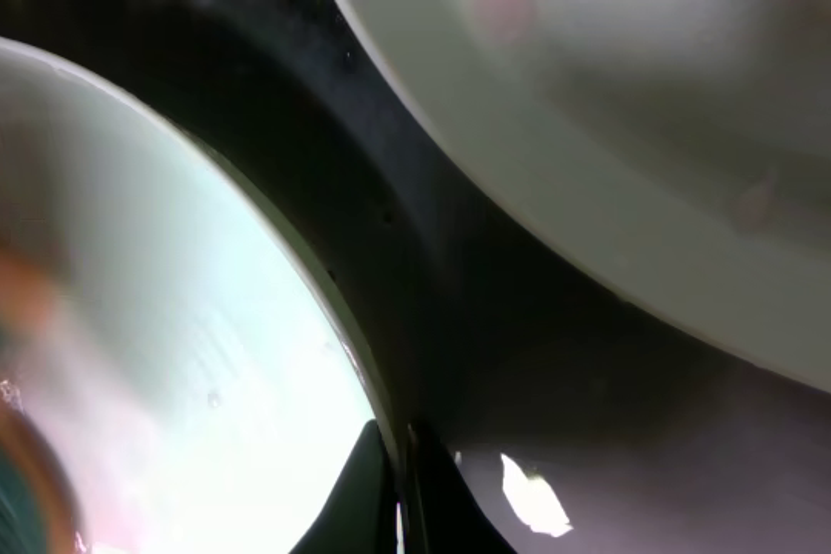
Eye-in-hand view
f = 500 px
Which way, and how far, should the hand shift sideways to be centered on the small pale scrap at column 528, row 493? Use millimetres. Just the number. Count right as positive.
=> +28
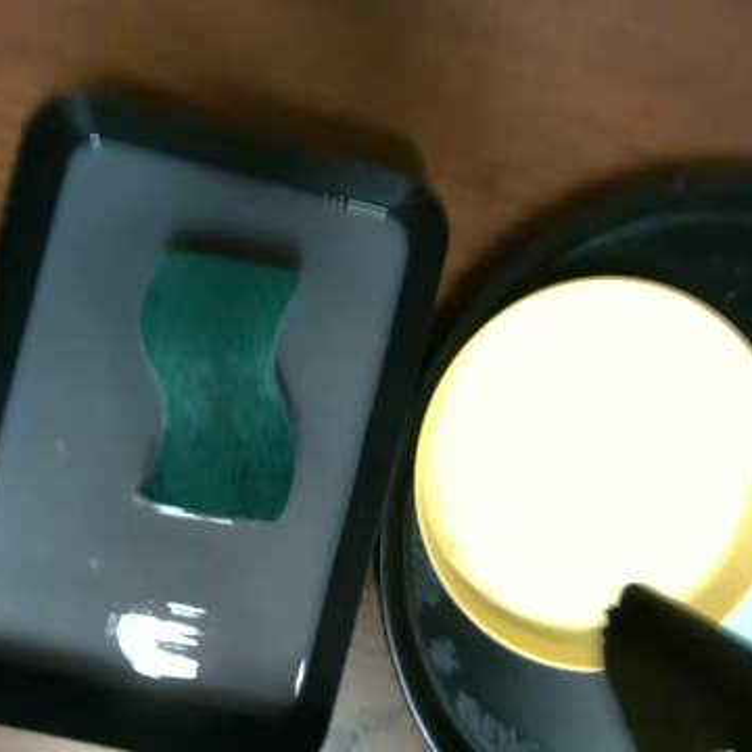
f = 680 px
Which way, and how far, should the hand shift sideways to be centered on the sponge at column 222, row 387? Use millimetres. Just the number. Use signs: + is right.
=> -30
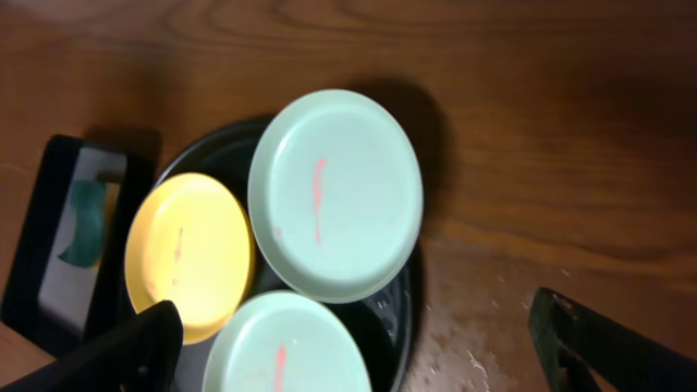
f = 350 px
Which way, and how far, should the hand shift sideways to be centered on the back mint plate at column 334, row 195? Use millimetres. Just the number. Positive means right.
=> -12
